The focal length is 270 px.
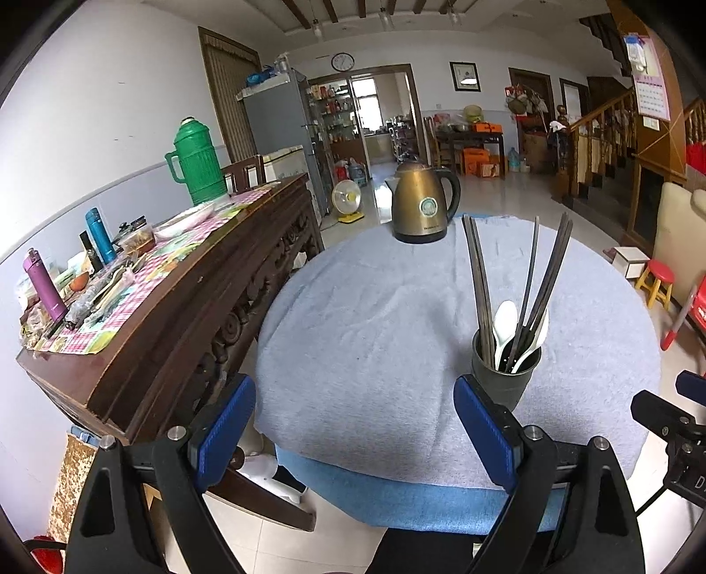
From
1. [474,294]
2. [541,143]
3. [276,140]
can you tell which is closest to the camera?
[474,294]

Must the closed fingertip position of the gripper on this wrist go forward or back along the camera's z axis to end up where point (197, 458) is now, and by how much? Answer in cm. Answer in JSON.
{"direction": "back", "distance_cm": 7.1}

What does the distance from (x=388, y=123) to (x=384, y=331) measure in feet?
15.532

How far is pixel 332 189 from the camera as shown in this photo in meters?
3.174

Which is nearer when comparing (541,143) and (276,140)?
(276,140)

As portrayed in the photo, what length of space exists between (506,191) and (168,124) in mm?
3536

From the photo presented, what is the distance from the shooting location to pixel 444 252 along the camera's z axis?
0.597 m

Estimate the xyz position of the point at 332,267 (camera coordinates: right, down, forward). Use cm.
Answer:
(-4.7, -8.5, 63.7)

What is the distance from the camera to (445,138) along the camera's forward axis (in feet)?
11.087

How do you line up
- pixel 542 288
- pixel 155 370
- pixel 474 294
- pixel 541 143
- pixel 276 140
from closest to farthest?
pixel 542 288
pixel 155 370
pixel 474 294
pixel 276 140
pixel 541 143

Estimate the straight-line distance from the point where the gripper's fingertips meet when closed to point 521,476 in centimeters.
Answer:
9.2

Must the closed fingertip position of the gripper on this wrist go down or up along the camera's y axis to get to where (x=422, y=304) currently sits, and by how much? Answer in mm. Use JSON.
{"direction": "up", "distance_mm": 32}

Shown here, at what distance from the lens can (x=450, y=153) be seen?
3.506 m

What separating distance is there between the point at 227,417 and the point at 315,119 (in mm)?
3686

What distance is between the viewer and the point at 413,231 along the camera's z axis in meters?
0.658

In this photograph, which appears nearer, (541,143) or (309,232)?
(309,232)

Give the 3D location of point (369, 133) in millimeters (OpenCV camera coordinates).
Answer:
(300, -2973, 4058)

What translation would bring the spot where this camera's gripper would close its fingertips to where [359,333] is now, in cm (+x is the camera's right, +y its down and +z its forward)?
(1.1, 1.3, 30.3)

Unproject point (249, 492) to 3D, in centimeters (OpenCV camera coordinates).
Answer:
(-19.2, 35.2, 38.7)

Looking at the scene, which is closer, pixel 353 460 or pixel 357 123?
pixel 353 460

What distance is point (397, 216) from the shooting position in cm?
67.3

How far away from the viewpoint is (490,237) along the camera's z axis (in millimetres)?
616

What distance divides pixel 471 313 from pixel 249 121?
9.757 feet

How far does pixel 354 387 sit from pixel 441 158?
4.396m

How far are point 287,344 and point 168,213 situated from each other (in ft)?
4.852

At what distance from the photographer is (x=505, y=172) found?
3.498m

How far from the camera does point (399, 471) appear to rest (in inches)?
9.88
